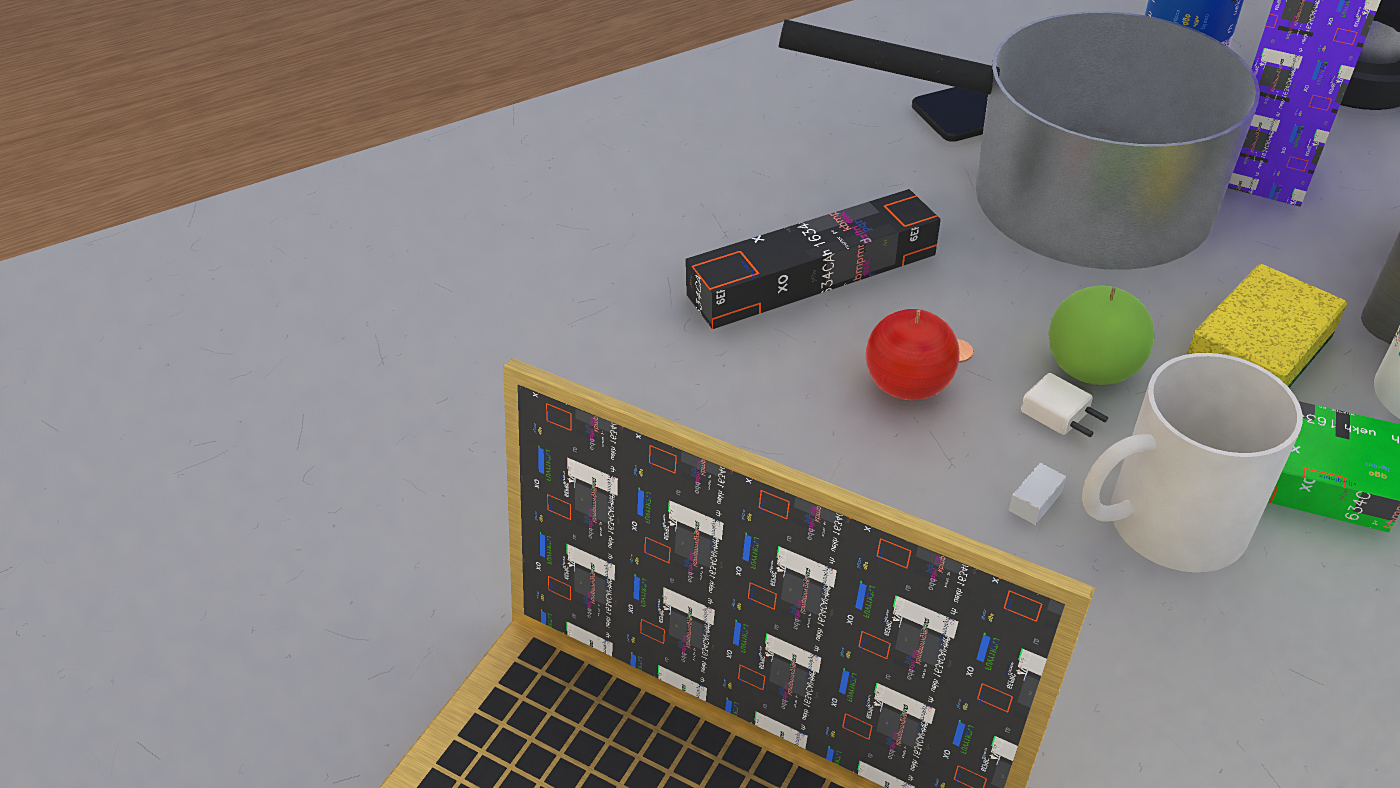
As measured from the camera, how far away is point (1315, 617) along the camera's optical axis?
758 mm

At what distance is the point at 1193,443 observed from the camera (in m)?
0.72

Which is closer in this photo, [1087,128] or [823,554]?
[823,554]

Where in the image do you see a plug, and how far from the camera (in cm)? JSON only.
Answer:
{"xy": [1059, 405], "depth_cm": 86.2}

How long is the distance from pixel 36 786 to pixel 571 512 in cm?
32.8

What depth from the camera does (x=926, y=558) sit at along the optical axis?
0.57 m

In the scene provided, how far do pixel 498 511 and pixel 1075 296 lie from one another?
42.0 cm

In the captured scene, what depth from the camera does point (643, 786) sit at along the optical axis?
671 mm

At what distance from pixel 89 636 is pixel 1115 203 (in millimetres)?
757

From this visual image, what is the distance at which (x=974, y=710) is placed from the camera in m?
0.60

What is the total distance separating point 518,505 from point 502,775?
0.470ft

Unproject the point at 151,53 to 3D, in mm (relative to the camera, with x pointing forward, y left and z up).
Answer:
(2784, 1199, 745)

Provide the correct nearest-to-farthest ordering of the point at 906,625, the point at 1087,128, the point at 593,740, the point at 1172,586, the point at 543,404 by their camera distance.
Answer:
1. the point at 906,625
2. the point at 543,404
3. the point at 593,740
4. the point at 1172,586
5. the point at 1087,128

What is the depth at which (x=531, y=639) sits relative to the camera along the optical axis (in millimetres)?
739

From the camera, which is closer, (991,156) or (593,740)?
(593,740)

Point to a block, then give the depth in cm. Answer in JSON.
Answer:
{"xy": [1037, 493], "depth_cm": 80.8}

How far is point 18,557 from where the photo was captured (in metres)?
0.80

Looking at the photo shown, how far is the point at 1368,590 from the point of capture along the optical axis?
771 millimetres

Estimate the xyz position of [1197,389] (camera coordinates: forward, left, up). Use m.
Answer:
(0.788, -0.308, 0.003)
